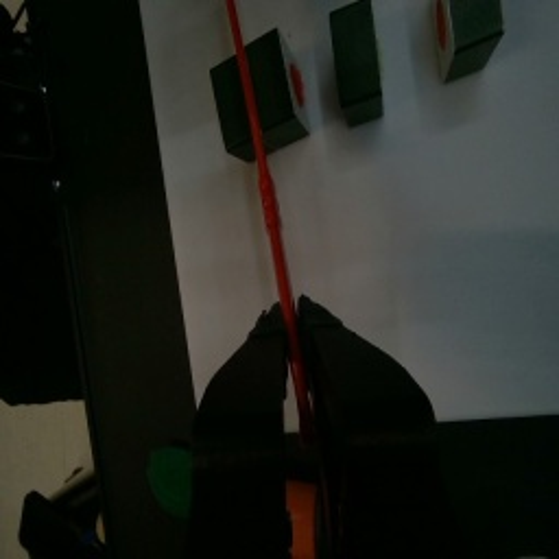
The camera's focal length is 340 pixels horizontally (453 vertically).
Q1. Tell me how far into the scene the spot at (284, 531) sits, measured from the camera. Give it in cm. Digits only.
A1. 6.6

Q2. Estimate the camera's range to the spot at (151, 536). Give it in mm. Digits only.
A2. 266

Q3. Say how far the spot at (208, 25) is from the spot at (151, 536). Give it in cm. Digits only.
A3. 28.2

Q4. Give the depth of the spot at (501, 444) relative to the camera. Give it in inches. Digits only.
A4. 7.5

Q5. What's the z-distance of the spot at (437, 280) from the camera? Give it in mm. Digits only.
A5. 193

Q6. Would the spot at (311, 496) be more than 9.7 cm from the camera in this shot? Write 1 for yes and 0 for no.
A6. 1

